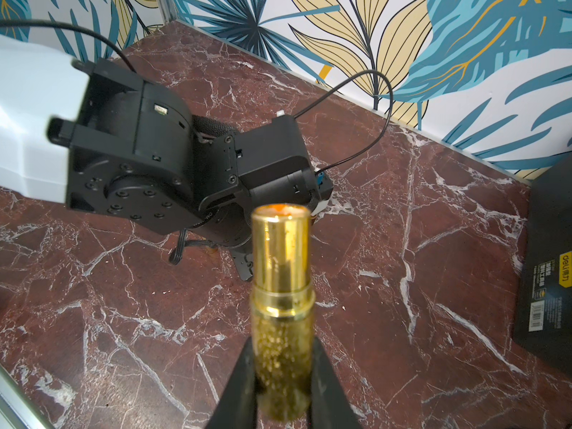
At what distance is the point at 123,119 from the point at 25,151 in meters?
0.044

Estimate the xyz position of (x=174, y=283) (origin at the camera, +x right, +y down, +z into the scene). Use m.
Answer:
(-0.167, 0.095, 0.357)

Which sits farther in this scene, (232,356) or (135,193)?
(232,356)

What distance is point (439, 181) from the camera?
48.6cm

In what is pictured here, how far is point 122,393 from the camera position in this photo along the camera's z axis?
0.962ft

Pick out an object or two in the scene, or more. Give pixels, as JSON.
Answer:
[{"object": "lipstick", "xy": [281, 260]}]

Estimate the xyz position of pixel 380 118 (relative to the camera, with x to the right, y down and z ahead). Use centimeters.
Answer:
(21.6, -20.7, 55.7)

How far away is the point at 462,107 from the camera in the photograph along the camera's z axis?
503 millimetres

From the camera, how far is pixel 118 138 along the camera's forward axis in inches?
4.84

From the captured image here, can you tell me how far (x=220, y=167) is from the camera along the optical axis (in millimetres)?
178

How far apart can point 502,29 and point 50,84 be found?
593 mm

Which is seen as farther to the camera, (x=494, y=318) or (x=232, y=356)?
(x=494, y=318)

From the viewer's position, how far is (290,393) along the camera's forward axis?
0.232 ft

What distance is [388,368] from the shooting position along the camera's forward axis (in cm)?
33.1

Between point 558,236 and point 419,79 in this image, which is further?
point 419,79

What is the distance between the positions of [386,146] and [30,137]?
540mm

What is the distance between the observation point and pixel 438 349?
347 mm

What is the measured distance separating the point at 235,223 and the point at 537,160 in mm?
631
